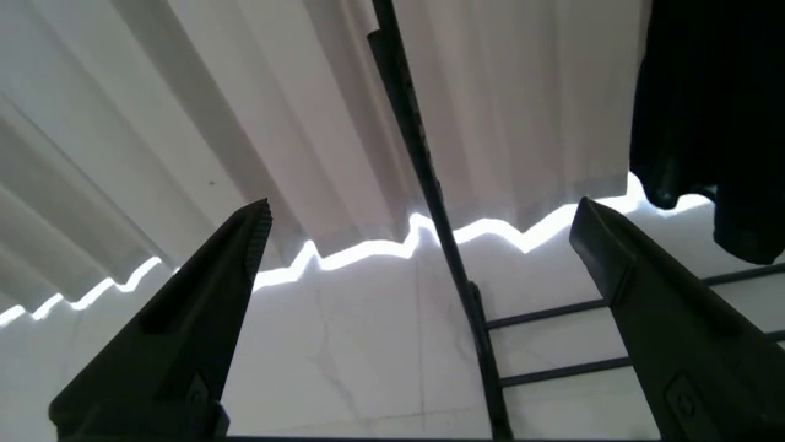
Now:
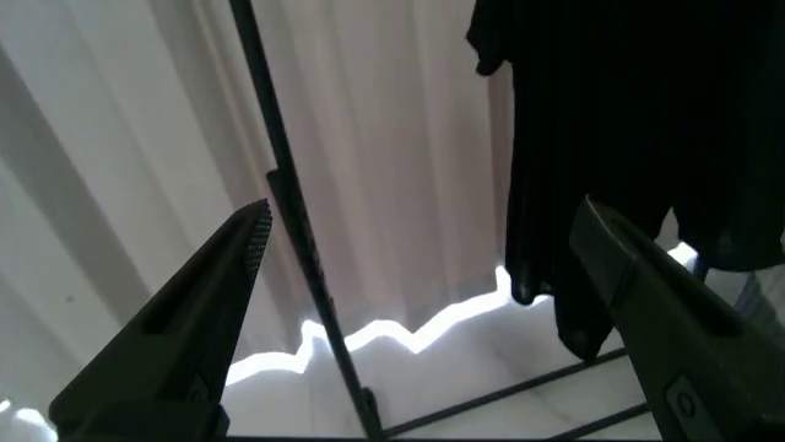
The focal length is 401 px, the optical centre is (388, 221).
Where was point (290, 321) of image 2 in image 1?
[398, 212]
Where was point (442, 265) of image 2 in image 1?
[562, 160]
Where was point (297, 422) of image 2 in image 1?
[404, 305]
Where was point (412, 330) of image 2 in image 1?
[522, 230]
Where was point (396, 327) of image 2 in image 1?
[505, 226]
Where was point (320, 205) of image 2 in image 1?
[430, 91]
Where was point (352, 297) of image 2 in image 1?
[459, 194]
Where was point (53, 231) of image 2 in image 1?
[191, 120]
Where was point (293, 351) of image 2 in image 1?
[401, 240]
